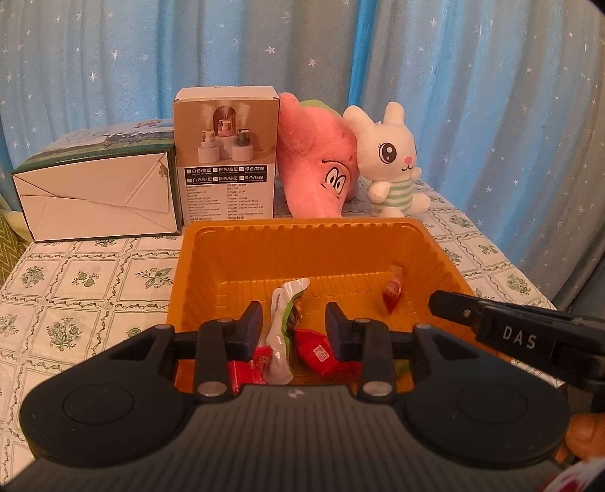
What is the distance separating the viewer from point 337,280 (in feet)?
1.08

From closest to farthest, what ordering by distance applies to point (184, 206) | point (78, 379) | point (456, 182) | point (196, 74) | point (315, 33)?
point (78, 379)
point (184, 206)
point (315, 33)
point (196, 74)
point (456, 182)

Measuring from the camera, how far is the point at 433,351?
73 mm

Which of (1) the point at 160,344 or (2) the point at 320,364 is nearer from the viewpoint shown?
(1) the point at 160,344

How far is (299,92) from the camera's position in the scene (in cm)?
52.1

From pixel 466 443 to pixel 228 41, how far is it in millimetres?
687

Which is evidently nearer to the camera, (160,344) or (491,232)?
(160,344)

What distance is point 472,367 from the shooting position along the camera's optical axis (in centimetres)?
6.1

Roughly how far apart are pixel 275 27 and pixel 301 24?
0.07 metres

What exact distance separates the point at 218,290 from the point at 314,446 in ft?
0.90

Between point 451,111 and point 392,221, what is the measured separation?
1.604ft

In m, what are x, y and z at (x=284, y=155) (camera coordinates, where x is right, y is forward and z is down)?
(-0.016, 0.399, -0.122)

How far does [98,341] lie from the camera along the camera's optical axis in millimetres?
224

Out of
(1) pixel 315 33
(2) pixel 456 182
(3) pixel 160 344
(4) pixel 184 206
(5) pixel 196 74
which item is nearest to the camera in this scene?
(3) pixel 160 344

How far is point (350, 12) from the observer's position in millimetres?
404

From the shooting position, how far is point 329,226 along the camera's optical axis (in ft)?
1.01

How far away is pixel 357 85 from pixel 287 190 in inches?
12.07

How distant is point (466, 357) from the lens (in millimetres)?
70

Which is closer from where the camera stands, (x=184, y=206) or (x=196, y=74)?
(x=184, y=206)

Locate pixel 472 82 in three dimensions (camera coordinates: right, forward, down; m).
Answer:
(0.445, 0.524, -0.394)

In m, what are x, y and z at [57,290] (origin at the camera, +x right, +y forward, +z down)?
(-0.302, 0.259, 0.065)

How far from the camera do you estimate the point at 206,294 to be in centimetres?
26.5

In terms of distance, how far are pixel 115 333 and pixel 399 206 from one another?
1.354 ft
